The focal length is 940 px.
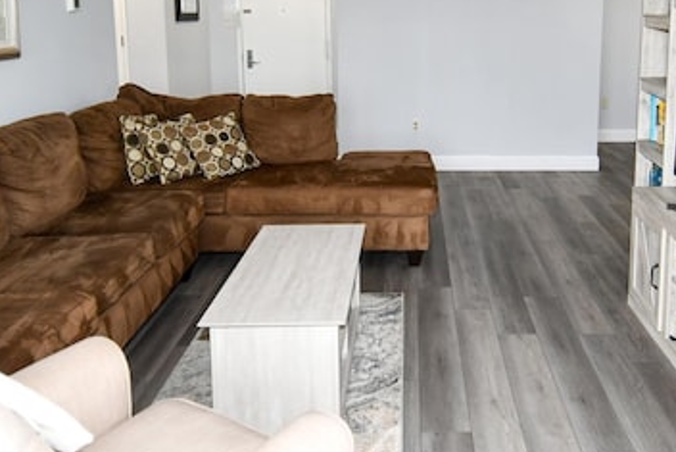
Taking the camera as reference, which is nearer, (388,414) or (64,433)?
(64,433)

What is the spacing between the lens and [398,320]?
4.25m

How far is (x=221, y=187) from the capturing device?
16.7 feet

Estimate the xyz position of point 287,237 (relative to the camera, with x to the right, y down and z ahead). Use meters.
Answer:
(-0.22, 0.05, 3.99)

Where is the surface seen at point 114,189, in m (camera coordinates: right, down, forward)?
(-1.20, -0.20, 5.01)

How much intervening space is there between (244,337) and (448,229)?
10.5 feet

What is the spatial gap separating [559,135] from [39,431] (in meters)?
6.88

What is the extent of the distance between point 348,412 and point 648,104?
234 cm

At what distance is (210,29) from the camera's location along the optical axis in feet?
30.4

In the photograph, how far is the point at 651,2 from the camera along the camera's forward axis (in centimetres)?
469

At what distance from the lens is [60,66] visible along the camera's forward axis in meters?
5.11

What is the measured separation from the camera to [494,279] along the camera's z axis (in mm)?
4902

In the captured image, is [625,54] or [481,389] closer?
[481,389]

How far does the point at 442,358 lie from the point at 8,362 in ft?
5.93

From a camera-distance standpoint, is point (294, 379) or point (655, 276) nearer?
point (294, 379)

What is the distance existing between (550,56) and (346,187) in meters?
3.39

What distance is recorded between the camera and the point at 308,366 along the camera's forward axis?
116 inches

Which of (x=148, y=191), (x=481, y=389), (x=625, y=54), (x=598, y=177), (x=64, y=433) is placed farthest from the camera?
(x=625, y=54)

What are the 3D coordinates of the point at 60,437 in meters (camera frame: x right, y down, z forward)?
(-0.46, 0.35, 1.54)

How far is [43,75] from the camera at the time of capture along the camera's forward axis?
4885 mm

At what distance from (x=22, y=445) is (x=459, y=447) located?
197cm

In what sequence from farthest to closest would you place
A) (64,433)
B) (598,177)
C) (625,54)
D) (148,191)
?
(625,54)
(598,177)
(148,191)
(64,433)

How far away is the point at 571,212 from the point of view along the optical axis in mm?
6409
